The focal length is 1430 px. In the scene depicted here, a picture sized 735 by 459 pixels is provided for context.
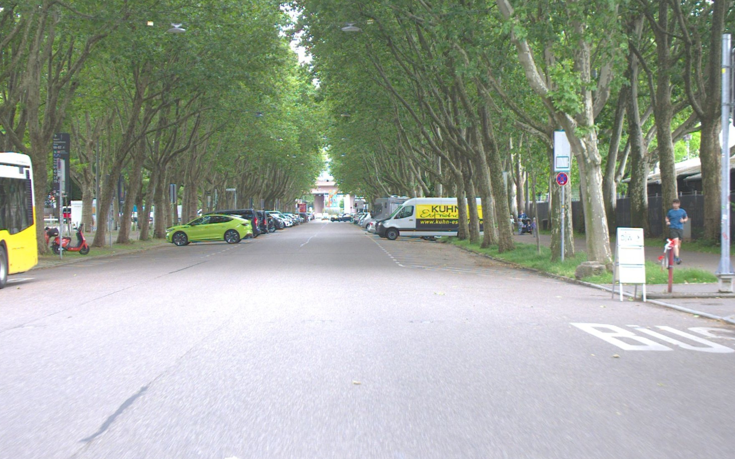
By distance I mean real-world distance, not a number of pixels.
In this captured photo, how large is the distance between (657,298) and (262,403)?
1645cm

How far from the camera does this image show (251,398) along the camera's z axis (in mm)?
11566

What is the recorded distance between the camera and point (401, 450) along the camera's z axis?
9.13 m

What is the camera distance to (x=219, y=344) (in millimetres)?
16544

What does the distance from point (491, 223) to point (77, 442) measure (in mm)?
66073

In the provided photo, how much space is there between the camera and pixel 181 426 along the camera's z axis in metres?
10.1

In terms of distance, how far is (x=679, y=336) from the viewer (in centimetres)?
1890

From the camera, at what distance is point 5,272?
99.3 ft

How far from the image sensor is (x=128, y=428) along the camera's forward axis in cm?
1001

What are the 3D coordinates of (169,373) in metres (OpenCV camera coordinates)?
(-1.86, 1.35, 13.37)

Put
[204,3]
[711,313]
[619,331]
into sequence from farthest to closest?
[204,3] > [711,313] > [619,331]

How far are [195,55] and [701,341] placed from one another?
5158cm

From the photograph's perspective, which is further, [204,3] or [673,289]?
[204,3]

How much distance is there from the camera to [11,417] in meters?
10.7

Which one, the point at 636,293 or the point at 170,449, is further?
the point at 636,293

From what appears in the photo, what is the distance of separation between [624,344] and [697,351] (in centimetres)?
92

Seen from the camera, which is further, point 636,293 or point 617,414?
point 636,293

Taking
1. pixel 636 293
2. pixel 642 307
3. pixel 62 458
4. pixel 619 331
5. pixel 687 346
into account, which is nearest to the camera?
pixel 62 458

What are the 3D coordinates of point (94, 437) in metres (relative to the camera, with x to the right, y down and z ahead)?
(-1.84, 1.39, 9.58)

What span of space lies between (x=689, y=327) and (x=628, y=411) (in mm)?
9893

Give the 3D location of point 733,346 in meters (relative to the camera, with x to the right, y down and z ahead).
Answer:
(4.49, 1.42, 17.52)

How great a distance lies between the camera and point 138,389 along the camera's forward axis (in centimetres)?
1231

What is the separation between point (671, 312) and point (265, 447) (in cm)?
1568
